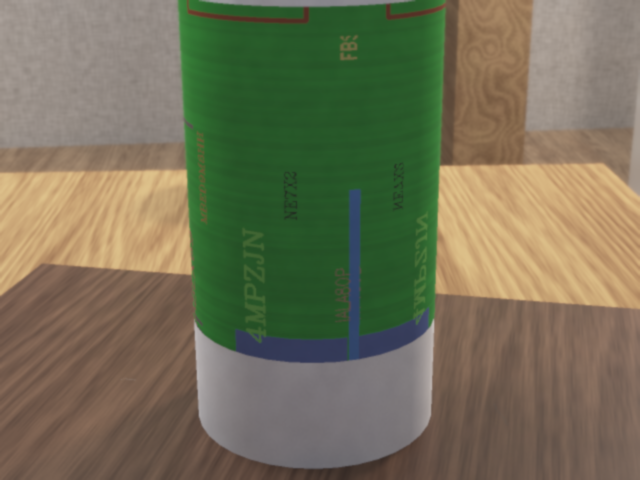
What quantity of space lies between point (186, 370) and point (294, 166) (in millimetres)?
138

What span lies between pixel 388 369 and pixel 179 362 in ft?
0.375

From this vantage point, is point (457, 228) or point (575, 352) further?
point (457, 228)

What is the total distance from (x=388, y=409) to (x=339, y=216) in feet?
0.245

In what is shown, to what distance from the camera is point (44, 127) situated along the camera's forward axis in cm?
328.0

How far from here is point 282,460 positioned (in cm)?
35.6

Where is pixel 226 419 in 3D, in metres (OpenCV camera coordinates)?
(-0.033, 0.063, 0.363)

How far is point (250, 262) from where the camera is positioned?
33.4 centimetres

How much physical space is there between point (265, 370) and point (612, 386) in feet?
0.487

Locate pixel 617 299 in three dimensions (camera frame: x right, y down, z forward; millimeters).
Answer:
(141, 28, 492)

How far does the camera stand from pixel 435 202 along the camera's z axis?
0.353 meters

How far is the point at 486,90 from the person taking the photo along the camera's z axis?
6.020 feet

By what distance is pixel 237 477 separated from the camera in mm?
350

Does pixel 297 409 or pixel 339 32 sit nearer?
pixel 339 32

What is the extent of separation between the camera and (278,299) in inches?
13.20

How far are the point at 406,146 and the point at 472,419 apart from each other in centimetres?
11.6

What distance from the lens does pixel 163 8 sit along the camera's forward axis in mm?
3197

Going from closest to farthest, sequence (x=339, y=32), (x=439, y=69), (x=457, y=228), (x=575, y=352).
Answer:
(x=339, y=32) → (x=439, y=69) → (x=575, y=352) → (x=457, y=228)

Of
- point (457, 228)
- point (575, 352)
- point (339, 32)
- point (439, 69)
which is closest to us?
point (339, 32)

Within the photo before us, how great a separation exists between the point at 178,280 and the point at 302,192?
8.19 inches

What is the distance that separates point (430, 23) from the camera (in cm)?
32.4

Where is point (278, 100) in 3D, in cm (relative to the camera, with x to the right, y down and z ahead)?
(-1.2, -4.2, 31.3)
